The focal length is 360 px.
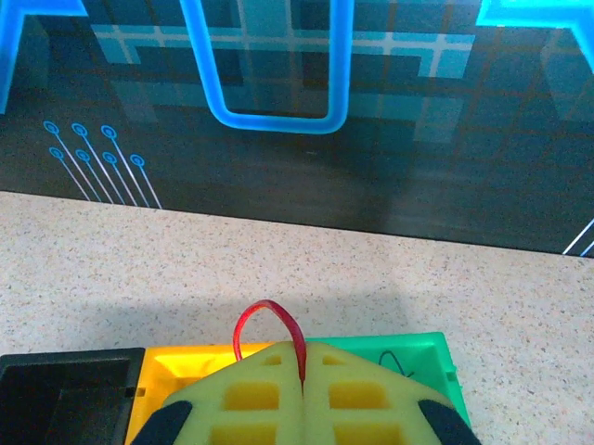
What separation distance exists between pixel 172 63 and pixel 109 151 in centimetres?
16.2

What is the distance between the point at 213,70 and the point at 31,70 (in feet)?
0.63

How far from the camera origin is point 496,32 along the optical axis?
253 millimetres

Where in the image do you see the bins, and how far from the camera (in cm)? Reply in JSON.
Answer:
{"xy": [432, 351], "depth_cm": 28.4}

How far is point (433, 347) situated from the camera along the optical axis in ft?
0.93

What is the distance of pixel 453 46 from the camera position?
265 mm

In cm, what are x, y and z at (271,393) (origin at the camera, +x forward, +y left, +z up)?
(7.0, 0.5, -3.3)

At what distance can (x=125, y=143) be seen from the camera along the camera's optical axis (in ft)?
1.33

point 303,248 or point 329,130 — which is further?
point 303,248

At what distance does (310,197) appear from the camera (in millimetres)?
419

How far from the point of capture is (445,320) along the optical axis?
0.38 meters

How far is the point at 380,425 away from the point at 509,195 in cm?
36.9

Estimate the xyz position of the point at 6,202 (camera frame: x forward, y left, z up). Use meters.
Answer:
(0.514, 0.418, 0.034)

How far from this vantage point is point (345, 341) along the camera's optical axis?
28.7cm

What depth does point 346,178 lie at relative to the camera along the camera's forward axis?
386 mm

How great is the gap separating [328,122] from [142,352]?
25.4 cm

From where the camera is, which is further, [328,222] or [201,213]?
[201,213]

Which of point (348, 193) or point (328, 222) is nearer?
point (348, 193)
